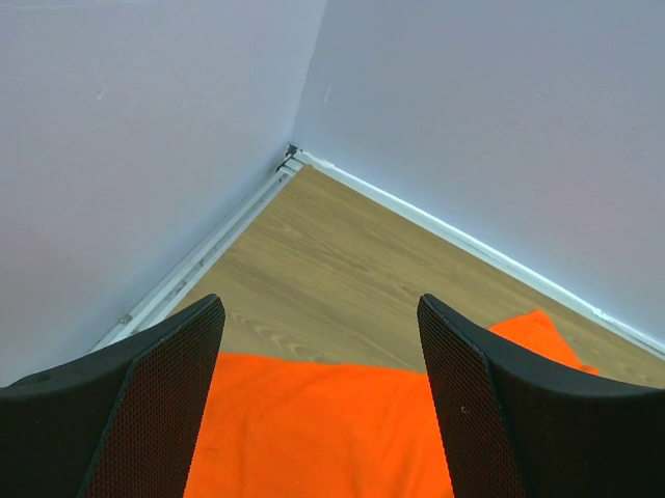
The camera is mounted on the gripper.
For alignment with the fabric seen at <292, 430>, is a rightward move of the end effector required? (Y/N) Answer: N
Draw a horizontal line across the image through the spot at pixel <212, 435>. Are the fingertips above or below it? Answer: above
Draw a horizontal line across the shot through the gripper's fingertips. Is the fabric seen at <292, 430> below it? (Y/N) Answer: Y
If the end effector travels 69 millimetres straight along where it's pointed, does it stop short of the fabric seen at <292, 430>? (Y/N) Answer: N
